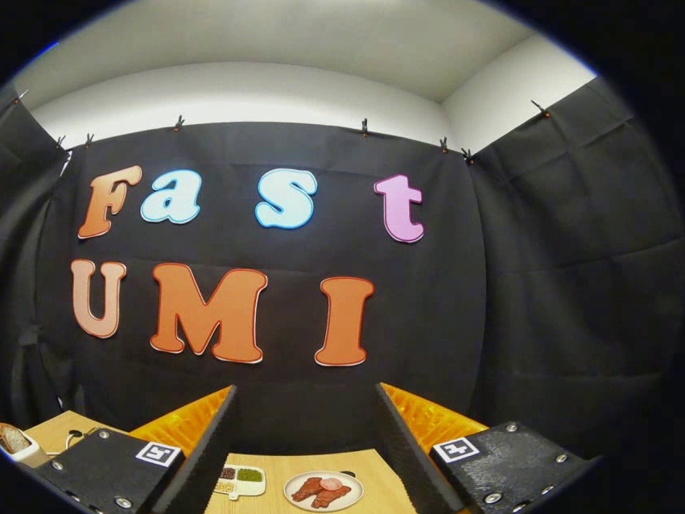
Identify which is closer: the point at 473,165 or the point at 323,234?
the point at 323,234

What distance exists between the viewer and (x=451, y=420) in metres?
0.087

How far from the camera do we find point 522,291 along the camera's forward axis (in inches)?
29.37

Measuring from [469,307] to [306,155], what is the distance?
33.45 inches

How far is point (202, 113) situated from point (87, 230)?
0.820 m

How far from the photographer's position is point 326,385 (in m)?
0.703

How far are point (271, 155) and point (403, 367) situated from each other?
94.0 centimetres

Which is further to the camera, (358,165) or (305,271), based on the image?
(358,165)

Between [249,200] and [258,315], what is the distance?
422 mm

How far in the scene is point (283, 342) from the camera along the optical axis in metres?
0.711

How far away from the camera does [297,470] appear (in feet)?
1.630

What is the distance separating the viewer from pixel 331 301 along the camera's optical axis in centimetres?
76.7

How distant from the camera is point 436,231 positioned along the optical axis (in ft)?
2.966

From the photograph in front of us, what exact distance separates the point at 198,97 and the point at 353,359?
1.586 metres

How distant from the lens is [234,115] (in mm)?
1030

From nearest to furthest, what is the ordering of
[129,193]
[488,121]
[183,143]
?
[129,193] → [183,143] → [488,121]

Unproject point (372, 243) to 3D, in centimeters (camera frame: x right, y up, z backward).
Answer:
(9.5, 4.9, -83.6)

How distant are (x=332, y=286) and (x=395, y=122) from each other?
1.189 metres

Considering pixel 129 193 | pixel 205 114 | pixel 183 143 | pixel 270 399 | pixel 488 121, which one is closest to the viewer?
pixel 270 399

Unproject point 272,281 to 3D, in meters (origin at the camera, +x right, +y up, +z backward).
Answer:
(-0.204, -0.081, -0.748)

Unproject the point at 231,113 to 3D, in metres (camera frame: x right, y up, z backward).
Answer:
(-0.502, 0.820, -1.028)

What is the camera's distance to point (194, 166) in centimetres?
80.6

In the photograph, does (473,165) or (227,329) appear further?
(473,165)
